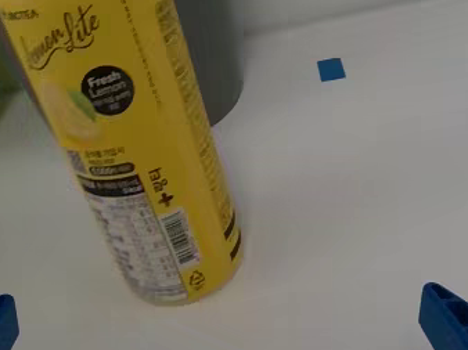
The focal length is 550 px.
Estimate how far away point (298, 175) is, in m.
0.33
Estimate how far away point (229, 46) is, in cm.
40.1
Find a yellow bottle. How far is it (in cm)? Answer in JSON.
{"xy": [96, 22], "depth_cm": 18.4}
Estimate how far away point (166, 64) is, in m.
0.20
